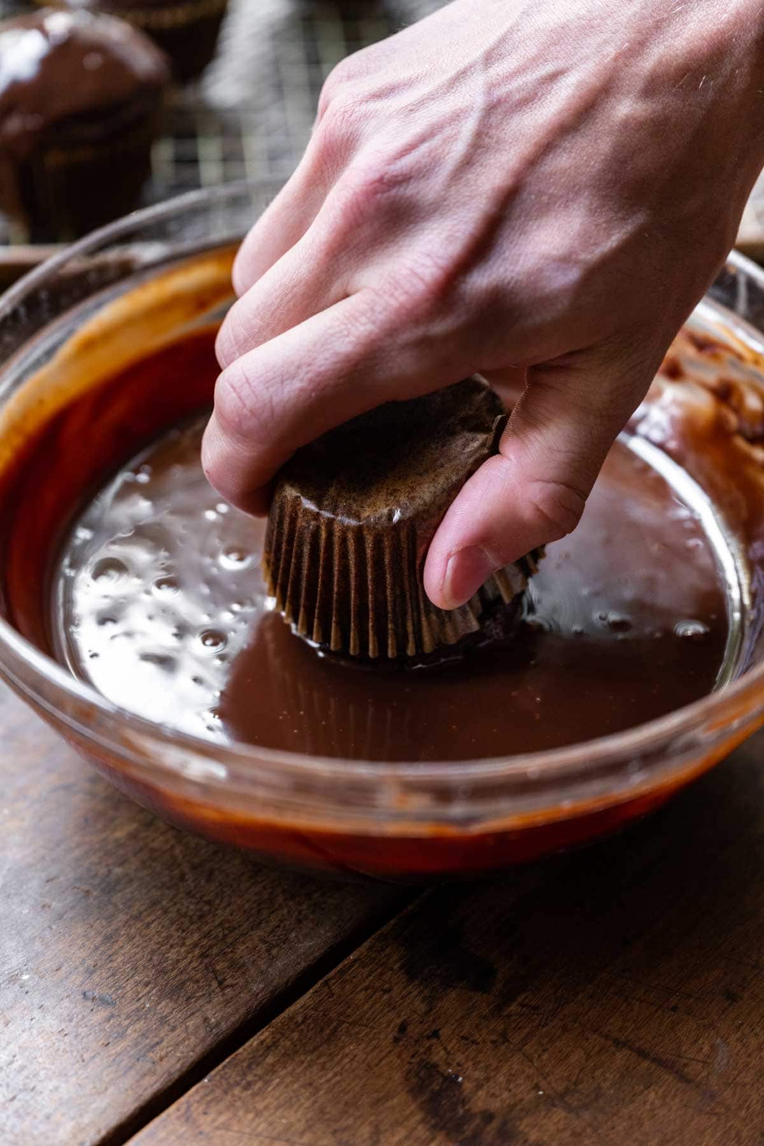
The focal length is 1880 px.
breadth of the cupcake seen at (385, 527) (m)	0.066
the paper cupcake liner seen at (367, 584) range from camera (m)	0.432
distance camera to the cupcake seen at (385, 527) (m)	0.423
